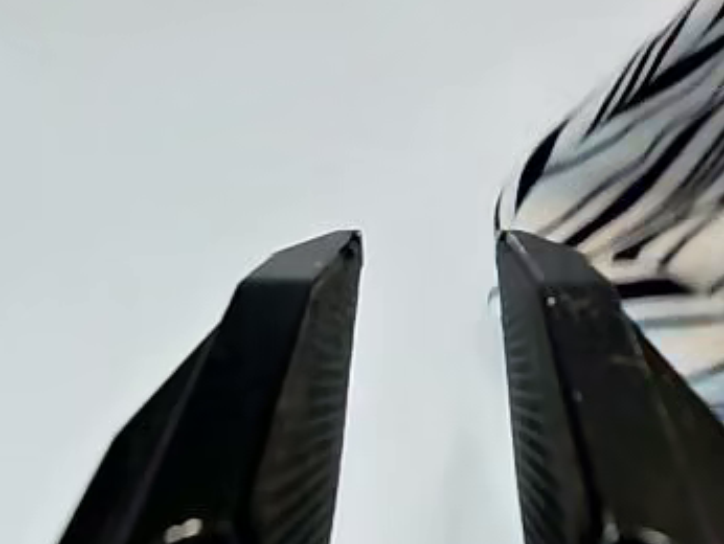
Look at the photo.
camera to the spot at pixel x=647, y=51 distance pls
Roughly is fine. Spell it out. fifteen centimetres
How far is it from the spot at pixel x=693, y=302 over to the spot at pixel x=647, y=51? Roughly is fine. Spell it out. seven centimetres
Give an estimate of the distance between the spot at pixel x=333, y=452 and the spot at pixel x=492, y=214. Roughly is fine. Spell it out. nine centimetres
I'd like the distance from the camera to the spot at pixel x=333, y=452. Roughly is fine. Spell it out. eight centimetres
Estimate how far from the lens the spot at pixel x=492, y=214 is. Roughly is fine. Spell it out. fifteen centimetres
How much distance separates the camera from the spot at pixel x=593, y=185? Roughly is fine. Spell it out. fourteen centimetres
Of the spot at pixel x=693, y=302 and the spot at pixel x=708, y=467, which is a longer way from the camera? the spot at pixel x=693, y=302
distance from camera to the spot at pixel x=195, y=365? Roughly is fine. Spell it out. seven centimetres
